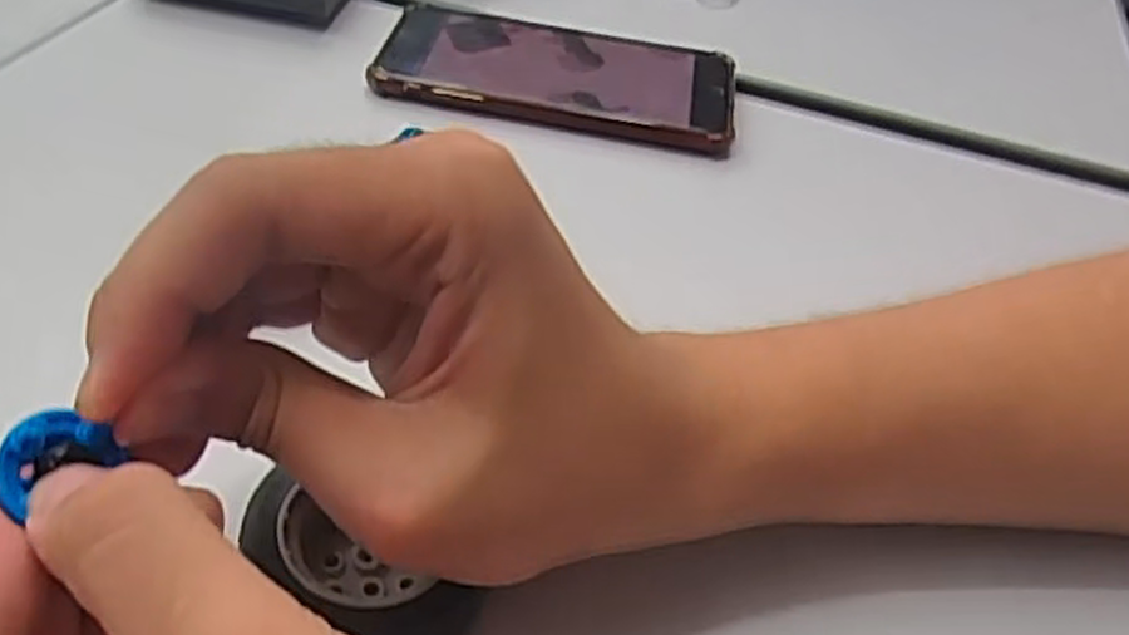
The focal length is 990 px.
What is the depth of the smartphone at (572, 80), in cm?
44.5
